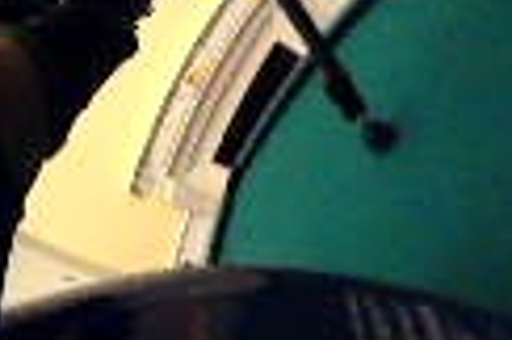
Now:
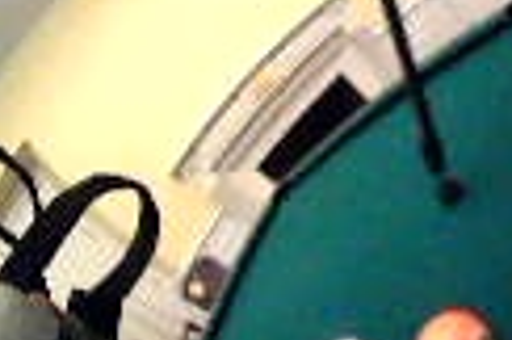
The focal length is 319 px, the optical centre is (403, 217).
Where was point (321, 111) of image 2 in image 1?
[261, 83]
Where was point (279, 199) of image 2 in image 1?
[233, 187]
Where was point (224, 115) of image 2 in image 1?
[167, 116]
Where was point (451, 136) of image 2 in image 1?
[387, 71]
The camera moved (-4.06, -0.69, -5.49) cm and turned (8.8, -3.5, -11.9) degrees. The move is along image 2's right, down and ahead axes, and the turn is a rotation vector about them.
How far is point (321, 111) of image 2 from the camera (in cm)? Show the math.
In image 1: (261, 83)
Lens distortion: too large to triangulate
Depth by eye ≈ 211.9 cm
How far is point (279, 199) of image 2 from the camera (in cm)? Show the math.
In image 1: (233, 187)
Lens distortion: too large to triangulate
Depth by eye ≈ 134.7 cm
